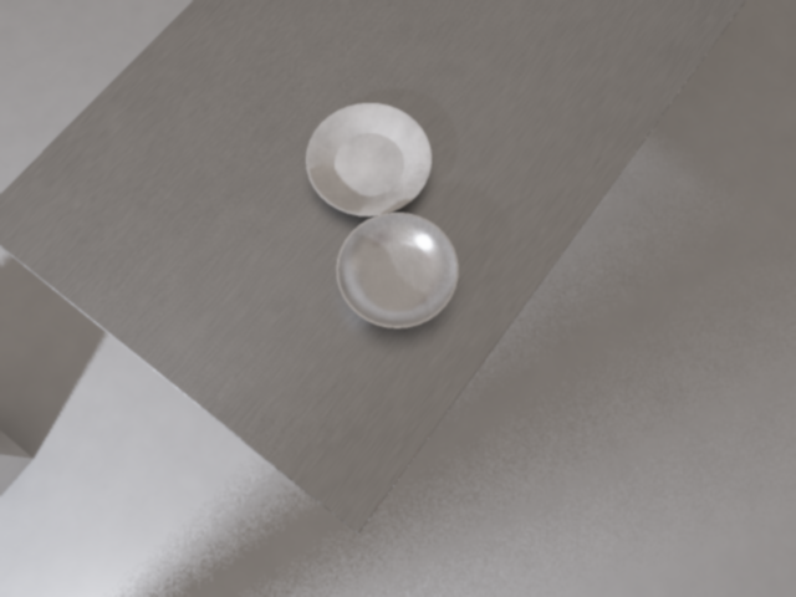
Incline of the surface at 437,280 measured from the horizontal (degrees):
36
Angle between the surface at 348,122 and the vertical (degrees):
62
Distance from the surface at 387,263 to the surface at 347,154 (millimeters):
176
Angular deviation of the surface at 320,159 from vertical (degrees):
62
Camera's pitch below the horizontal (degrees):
73
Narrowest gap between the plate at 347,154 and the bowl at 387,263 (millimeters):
16
